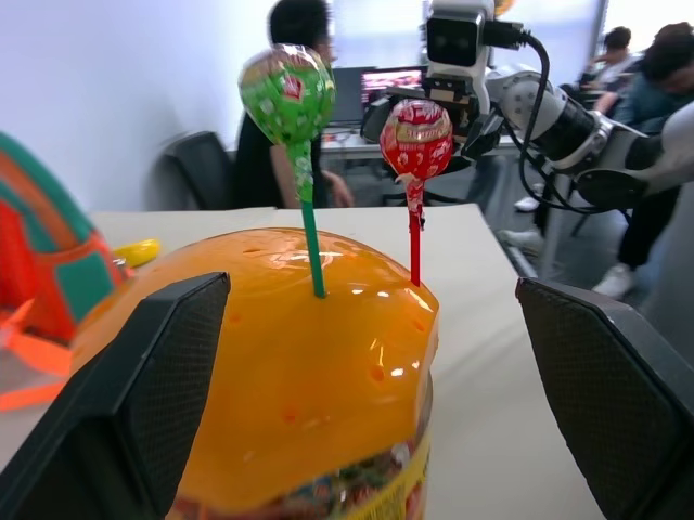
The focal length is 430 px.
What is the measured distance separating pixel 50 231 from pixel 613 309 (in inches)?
19.91

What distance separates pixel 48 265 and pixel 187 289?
17.99 inches

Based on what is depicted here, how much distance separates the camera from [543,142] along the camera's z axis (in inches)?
16.26

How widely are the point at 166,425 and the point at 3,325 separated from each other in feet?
1.863

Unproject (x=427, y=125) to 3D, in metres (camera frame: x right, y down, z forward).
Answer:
(0.027, -0.046, 0.145)

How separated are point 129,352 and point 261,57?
3.38 inches

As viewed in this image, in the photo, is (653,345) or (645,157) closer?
(653,345)

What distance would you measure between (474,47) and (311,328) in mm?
291

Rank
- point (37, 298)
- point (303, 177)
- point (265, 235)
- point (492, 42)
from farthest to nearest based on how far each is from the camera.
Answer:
point (37, 298) > point (492, 42) > point (265, 235) > point (303, 177)

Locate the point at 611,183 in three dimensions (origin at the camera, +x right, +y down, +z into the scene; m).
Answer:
(0.255, -0.075, 0.409)

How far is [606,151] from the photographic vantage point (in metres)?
0.406

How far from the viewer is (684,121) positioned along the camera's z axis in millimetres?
364

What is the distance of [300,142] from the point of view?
123mm

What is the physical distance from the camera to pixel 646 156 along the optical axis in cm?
38.7

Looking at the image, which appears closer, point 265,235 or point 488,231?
point 265,235

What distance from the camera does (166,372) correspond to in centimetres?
6.8

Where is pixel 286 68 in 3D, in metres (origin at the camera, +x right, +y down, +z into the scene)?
(-0.016, -0.052, 0.114)

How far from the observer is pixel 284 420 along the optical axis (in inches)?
4.60

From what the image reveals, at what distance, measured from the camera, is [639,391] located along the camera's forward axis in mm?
63

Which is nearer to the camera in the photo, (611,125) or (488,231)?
(611,125)

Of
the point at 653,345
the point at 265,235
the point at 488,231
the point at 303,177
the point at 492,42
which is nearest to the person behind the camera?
the point at 653,345

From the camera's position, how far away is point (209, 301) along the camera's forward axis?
0.087m
